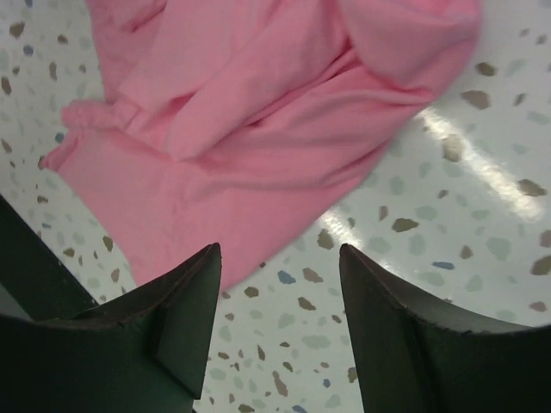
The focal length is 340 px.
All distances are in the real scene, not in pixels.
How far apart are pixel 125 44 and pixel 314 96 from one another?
211 millimetres

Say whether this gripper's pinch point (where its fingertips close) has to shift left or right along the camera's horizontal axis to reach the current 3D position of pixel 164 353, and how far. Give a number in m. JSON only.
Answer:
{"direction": "left", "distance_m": 0.026}

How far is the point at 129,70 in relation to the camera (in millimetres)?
337

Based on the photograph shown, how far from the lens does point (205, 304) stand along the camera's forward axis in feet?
0.39

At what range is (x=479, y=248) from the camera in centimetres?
26.6

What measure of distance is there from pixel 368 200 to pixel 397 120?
7.0 centimetres

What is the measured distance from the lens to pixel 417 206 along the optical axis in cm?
27.6

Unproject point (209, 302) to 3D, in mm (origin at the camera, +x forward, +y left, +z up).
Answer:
(125, 27, -34)

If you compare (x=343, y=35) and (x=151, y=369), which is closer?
(x=151, y=369)

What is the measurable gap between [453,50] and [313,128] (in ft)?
0.35

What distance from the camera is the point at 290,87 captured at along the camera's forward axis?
0.26m

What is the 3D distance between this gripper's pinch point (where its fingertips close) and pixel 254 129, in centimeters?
15.6

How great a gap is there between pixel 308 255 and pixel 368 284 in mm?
218

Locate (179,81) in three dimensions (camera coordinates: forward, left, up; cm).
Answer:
(27.7, 8.5, 10.8)

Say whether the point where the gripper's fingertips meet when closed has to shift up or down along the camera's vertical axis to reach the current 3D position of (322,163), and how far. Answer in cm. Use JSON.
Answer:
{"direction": "up", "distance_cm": 5.8}

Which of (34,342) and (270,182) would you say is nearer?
(34,342)

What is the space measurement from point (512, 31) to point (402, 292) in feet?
0.78

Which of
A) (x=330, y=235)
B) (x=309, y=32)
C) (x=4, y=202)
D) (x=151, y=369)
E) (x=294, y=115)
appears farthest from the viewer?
(x=4, y=202)

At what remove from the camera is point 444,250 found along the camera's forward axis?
276mm

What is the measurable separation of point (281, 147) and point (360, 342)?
210mm

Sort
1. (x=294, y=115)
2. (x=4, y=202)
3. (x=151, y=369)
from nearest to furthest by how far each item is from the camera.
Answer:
(x=151, y=369)
(x=294, y=115)
(x=4, y=202)

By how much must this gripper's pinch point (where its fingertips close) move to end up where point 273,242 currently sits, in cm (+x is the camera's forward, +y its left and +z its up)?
(17.6, 0.7, -1.1)

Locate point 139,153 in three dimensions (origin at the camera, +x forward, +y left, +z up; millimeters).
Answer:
(354, 150, 61)

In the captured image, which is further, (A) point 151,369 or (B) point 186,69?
(B) point 186,69

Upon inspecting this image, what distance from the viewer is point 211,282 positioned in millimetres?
129

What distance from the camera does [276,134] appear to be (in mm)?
277

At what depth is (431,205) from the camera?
10.71 inches
